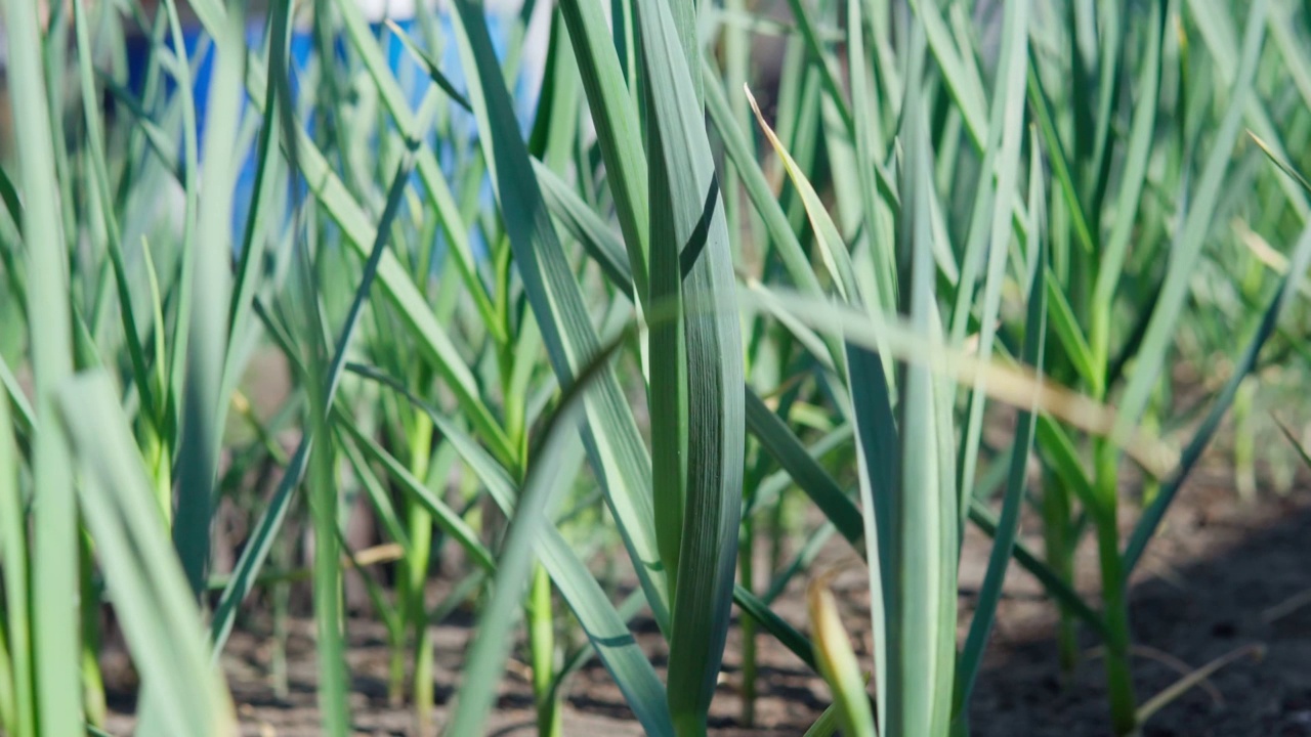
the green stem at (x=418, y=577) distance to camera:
33 inches
